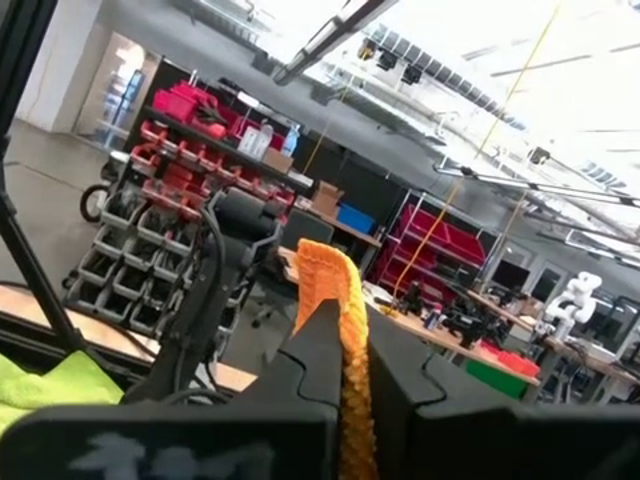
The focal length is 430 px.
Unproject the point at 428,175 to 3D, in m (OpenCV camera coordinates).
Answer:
(1.238, -0.740, 5.048)

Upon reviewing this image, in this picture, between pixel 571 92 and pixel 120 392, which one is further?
pixel 571 92

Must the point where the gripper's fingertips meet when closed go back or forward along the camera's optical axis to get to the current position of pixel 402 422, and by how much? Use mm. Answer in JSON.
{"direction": "back", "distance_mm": 45}

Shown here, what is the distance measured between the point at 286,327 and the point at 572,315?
2.130m

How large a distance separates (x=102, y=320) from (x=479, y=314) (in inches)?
88.73

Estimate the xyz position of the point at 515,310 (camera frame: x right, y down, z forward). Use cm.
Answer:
(165.6, 59.7, 375.9)

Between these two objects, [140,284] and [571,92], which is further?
[571,92]

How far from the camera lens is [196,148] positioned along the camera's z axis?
7.168 feet

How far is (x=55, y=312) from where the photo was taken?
0.598 meters

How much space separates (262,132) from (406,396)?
2.201 meters

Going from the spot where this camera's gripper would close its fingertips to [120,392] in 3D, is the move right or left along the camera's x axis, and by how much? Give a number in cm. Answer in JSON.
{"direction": "left", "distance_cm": 28.9}

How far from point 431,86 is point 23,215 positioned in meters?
4.142

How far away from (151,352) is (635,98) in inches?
176.59

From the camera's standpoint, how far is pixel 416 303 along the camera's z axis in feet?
8.908

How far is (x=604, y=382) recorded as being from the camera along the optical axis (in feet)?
11.256

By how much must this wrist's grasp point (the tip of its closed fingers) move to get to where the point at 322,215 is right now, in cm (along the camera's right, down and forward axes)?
(0.9, -27.5, 443.4)

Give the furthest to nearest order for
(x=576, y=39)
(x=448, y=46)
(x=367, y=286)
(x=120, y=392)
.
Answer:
(x=448, y=46)
(x=576, y=39)
(x=367, y=286)
(x=120, y=392)

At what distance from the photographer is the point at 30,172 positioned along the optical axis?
396.4 cm

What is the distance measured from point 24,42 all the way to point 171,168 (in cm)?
173.4

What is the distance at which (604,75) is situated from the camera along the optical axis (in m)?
3.752

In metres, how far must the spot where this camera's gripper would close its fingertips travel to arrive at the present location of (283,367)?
0.042

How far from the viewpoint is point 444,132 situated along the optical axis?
497.2cm

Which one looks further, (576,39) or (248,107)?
(248,107)

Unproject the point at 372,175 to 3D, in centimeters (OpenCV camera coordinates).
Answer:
(57.2, -71.0, 482.2)

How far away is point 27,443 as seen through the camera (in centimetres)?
3.5

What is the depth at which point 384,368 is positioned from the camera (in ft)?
0.234

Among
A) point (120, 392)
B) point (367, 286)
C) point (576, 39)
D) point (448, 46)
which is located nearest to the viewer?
point (120, 392)
